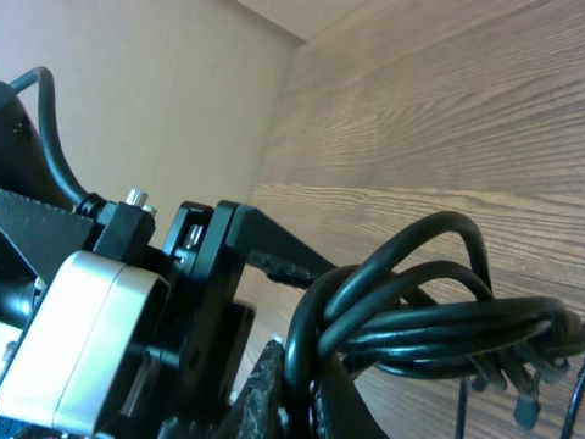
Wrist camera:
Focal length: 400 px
> Quick one: depth of the surface at (40, 160)?
Around 166 mm.
> Farther one, the surface at (222, 231) or the surface at (477, 322)?
The surface at (222, 231).
> How far does the surface at (477, 322) sit from the surface at (210, 387)?
Around 126 mm.
> Is the gap between the camera and the surface at (14, 51) smaller than 600 mm?
No.
> What's the depth of the surface at (258, 181) in this frame?
Around 1007 mm.
> closer one? the surface at (35, 324) / the surface at (210, 387)
The surface at (35, 324).
